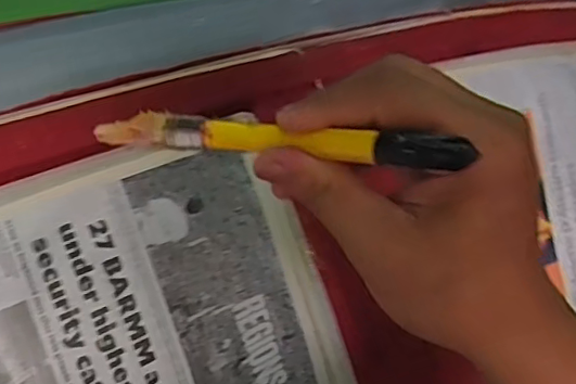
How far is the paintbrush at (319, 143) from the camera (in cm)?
26.1
